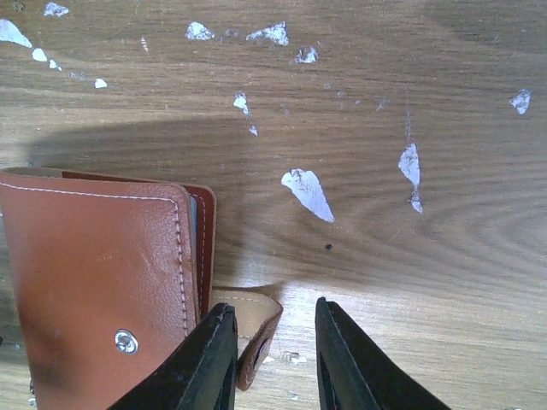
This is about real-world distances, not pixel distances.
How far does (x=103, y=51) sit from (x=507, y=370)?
0.595ft

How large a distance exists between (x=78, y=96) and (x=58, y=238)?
0.051 metres

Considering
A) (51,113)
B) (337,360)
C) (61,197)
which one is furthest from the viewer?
(51,113)

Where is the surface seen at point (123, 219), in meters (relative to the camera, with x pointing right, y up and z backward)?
(-0.042, -0.004, -0.093)

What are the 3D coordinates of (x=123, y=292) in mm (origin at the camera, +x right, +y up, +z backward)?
(-46, -26, -102)

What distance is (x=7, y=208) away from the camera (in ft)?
0.346

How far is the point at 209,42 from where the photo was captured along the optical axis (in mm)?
107

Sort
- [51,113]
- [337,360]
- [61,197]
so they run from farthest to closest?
[51,113]
[61,197]
[337,360]

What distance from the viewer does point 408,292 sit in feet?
0.388

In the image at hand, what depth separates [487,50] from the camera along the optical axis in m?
0.098

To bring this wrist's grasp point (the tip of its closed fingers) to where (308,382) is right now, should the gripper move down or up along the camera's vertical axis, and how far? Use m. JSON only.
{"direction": "down", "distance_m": 0.037}

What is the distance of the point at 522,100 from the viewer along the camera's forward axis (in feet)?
0.329

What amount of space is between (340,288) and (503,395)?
7.4cm

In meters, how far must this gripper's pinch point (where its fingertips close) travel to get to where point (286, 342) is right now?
0.038

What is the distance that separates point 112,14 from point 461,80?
0.371 ft

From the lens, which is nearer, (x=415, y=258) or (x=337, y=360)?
(x=337, y=360)

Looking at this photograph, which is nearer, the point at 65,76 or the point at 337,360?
the point at 337,360

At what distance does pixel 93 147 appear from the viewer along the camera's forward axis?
0.120 metres

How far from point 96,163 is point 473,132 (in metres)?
0.129

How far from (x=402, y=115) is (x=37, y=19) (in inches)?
4.94

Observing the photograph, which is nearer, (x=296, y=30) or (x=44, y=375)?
(x=296, y=30)

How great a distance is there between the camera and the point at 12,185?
0.100 metres

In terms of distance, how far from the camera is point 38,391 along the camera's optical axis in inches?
5.09

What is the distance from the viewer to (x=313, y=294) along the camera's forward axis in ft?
0.403

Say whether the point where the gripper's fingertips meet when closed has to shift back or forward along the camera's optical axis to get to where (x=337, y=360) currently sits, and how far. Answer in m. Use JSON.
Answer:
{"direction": "back", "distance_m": 0.021}

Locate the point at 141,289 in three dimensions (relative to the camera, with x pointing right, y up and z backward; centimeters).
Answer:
(-4.0, -2.5, -10.0)

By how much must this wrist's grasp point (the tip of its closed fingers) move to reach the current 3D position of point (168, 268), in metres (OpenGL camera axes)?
(-0.031, 0.015, -0.001)
